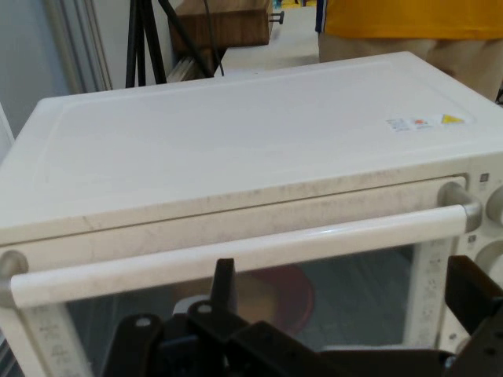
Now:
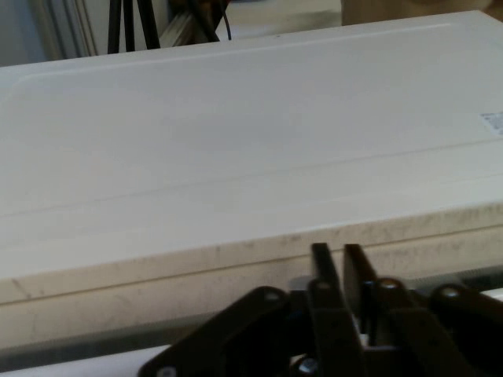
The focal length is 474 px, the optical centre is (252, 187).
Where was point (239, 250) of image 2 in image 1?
[222, 200]
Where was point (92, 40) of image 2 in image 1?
[109, 80]
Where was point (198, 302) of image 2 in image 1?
[197, 236]
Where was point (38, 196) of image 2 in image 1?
[92, 175]
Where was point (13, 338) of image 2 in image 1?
[79, 259]
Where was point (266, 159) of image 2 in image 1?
[242, 151]
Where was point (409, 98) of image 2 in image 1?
[343, 112]
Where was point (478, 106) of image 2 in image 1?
[388, 116]
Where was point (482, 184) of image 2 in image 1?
[376, 160]
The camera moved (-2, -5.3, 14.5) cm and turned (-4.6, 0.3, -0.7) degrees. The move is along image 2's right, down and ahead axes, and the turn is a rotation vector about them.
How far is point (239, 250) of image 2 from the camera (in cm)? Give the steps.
In image 1: (222, 200)
Lens distortion: small
With the camera's turn undone = (222, 200) rotated by (4.6, -0.3, 0.7) degrees = (220, 162)
Parallax in y = 162 - 250 = -88 px
Pixels from centre = 162 - 187 = -25 px
Depth = (focal length · move down - pixels from centre · move ahead) / parallax = (474 · (-5.3) - (-25) · 14.5) / (-88) = (-2512.2 - (-362.5)) / (-88) = -2149.7 / (-88) = 24.4 cm
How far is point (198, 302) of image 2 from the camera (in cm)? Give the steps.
In image 1: (197, 236)
Lens distortion: small
With the camera's turn undone = (197, 236) rotated by (4.6, -0.3, 0.7) degrees = (194, 197)
Parallax in y = 197 - 302 = -105 px
Pixels from centre = 197 - 187 = 10 px
Depth = (focal length · move down - pixels from centre · move ahead) / parallax = (474 · (-5.3) - 10 · 14.5) / (-105) = (-2512.2 - 145) / (-105) = -2657.2 / (-105) = 25.3 cm
